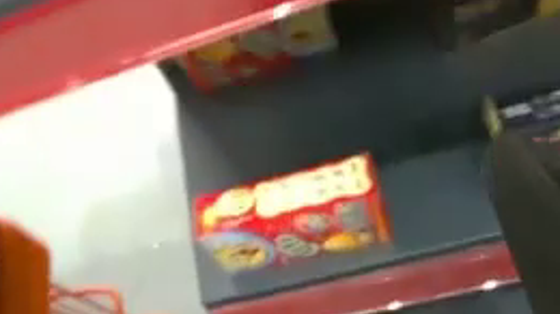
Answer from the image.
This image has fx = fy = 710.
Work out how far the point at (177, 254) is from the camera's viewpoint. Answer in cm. 132.8 cm.
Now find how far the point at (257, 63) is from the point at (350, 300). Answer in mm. 271 mm.
